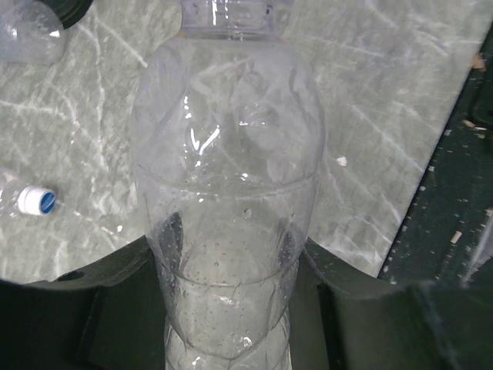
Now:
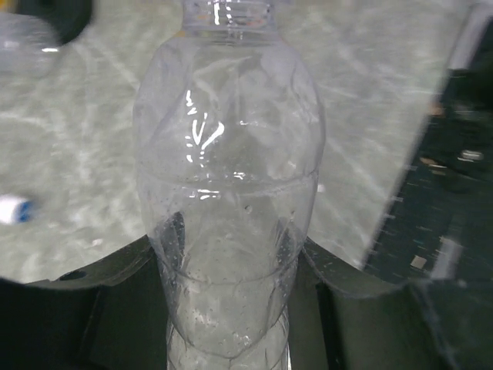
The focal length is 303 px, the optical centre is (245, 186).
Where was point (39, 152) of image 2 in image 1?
[58, 141]
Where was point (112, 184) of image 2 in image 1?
[130, 169]
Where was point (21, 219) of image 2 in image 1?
[47, 209]
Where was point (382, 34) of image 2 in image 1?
out of view
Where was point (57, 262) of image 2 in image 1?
[86, 249]
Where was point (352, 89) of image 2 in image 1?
[380, 47]
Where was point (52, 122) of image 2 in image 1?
[68, 110]
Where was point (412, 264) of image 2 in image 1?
[452, 240]
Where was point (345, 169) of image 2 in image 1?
[373, 138]
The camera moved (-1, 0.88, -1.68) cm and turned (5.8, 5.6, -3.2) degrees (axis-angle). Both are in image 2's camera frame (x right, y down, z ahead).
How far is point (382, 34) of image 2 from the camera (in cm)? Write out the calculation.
Match in image 1: out of view, so can't triangulate
Depth by eye ~ 36.3 cm
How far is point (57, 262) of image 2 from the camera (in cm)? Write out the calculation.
Match in image 1: (86, 249)
Lens distortion: small
With the camera's turn undone = (86, 249) rotated by (-5.8, -5.6, 3.2) degrees = (37, 276)
Disparity in x = 37 - 57 = -20 px
Pixels from centre = 37 - 245 = -208 px
Depth = (focal length * move right - pixels from centre * move ahead) / disparity = (303 * (-1) - (-208) * (-1.68)) / (-20) = (-303 - 349.44) / (-20) = -652.44 / (-20) = 32.6 cm
